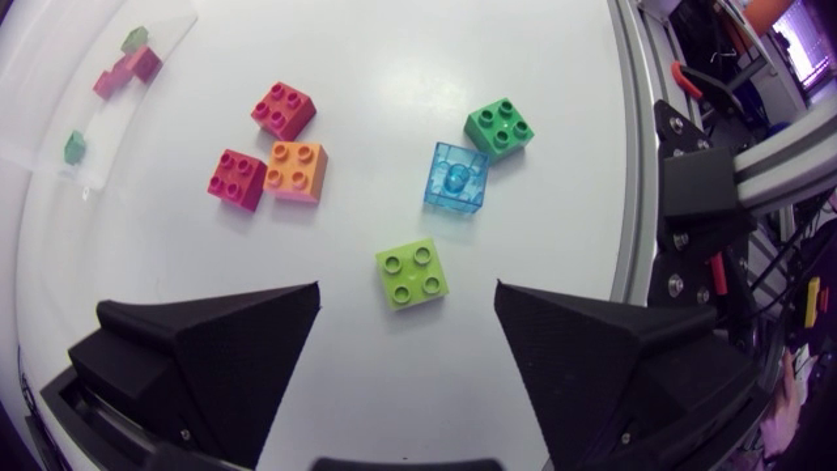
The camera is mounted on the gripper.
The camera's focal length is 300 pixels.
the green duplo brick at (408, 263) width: 0.031 m.
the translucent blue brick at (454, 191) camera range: 0.160 m.
